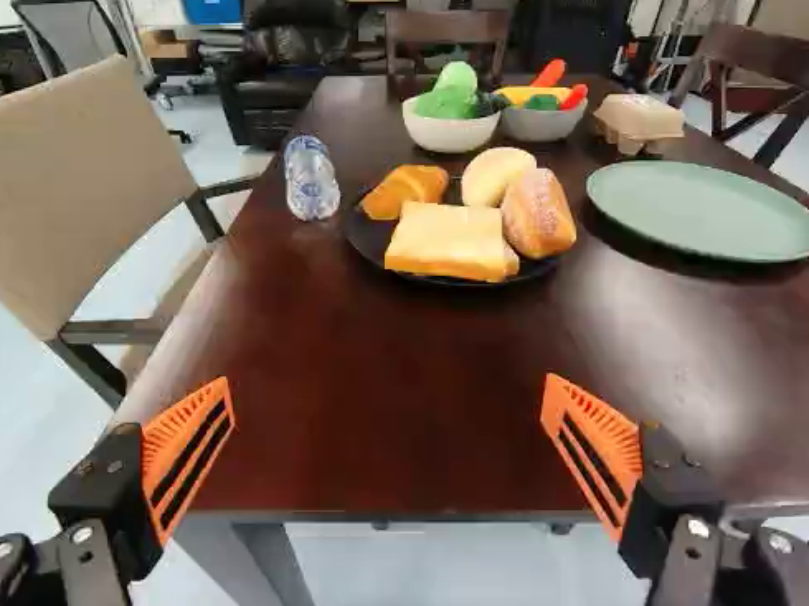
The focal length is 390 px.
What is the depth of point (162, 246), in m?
1.77
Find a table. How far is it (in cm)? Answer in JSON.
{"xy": [355, 334], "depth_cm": 33.6}
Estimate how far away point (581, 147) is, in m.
0.68
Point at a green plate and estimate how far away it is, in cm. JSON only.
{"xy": [705, 213], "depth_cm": 48.7}
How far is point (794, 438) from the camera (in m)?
0.26
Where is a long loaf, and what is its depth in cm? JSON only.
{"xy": [539, 217], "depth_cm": 38.5}
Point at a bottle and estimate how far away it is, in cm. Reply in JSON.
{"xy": [312, 179], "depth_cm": 47.7}
